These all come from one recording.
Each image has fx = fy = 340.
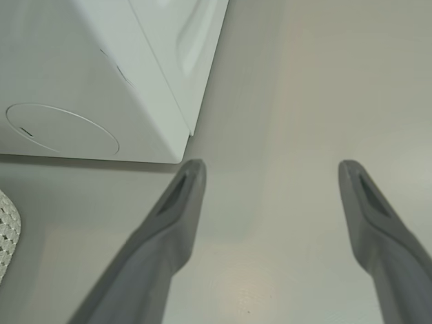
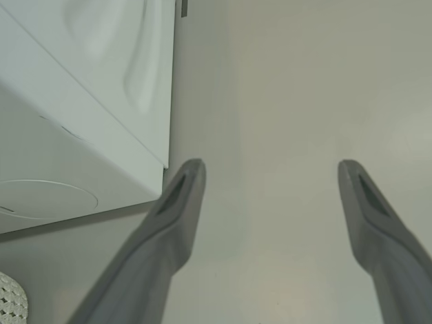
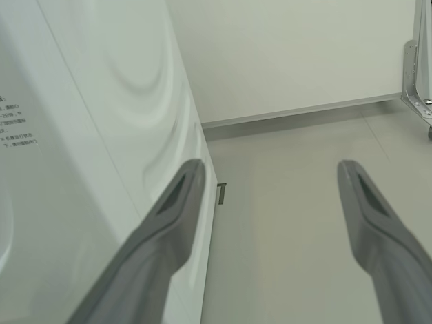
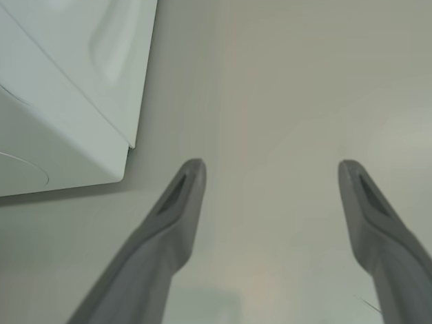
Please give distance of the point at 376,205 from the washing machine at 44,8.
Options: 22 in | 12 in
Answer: 12 in
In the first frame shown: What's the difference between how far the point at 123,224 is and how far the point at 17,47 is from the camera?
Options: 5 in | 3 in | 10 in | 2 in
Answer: 5 in
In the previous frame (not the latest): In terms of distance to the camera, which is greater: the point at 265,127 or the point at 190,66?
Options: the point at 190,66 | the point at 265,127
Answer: the point at 265,127
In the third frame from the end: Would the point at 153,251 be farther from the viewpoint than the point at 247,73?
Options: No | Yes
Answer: No
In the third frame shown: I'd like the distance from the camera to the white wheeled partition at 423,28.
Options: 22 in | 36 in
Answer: 36 in
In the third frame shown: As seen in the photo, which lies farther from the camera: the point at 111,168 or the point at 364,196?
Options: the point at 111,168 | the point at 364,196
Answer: the point at 111,168
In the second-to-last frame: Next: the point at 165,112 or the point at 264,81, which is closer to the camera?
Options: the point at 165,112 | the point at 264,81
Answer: the point at 165,112
